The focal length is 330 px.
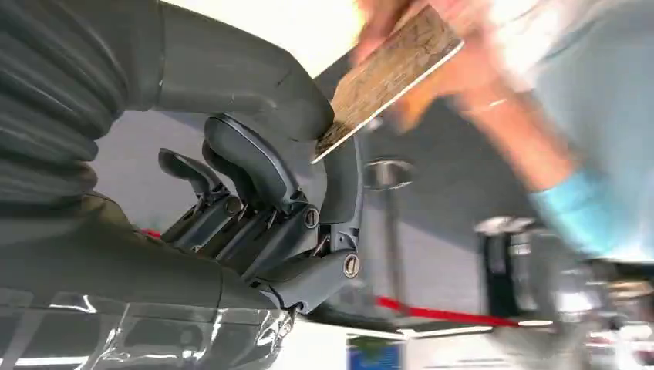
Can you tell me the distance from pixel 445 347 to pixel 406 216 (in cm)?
446.2

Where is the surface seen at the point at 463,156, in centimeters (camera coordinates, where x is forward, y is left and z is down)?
(198.9, -81.1, -18.8)

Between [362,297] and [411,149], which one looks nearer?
[362,297]

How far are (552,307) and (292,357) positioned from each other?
2240mm

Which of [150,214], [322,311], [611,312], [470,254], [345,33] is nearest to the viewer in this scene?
[345,33]

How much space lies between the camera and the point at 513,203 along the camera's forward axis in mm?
2483

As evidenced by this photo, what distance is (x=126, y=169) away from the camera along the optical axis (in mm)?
2164

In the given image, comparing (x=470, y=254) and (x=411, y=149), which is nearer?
(x=411, y=149)

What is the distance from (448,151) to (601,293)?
988 mm

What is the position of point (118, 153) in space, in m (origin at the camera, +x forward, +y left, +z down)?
(2.022, 1.275, -0.206)

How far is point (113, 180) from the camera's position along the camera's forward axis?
2279mm

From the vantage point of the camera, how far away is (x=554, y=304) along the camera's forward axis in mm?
2646

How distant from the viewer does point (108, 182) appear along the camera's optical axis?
2290mm

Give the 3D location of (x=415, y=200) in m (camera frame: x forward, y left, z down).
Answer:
(2.471, -0.650, 0.093)

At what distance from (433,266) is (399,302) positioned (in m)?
2.278

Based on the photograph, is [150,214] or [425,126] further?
[150,214]

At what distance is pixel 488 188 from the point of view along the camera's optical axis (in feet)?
7.547

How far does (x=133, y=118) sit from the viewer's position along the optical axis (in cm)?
176.5

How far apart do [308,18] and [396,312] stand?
60.02 inches

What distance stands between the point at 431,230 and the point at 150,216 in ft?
7.878

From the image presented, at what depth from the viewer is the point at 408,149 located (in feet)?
6.370

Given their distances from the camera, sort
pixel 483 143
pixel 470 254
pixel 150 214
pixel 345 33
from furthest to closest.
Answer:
pixel 470 254, pixel 150 214, pixel 483 143, pixel 345 33

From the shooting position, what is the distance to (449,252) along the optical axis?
11.255 feet
